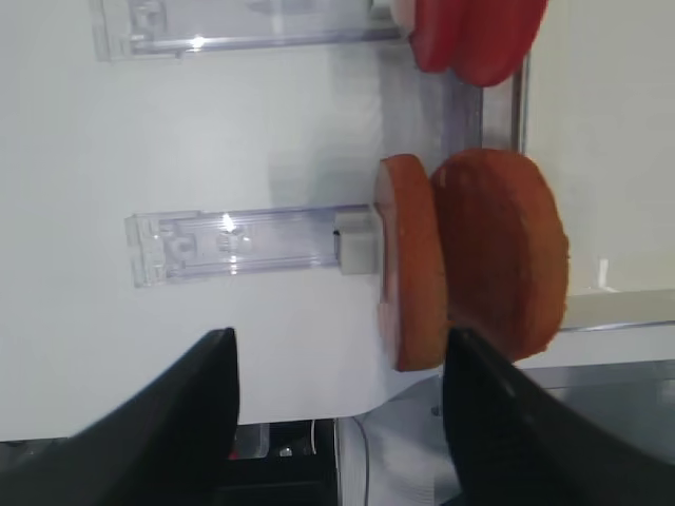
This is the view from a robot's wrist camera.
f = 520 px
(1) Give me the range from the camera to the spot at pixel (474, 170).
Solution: ~21.4 cm
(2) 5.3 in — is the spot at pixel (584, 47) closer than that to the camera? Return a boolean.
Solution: false
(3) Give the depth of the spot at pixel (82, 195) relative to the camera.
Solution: ~27.0 cm
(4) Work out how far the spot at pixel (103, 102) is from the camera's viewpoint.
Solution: ~26.0 cm
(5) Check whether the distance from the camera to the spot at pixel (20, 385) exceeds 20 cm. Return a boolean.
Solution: true
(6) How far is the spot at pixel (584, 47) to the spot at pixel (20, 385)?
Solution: ~35.4 cm
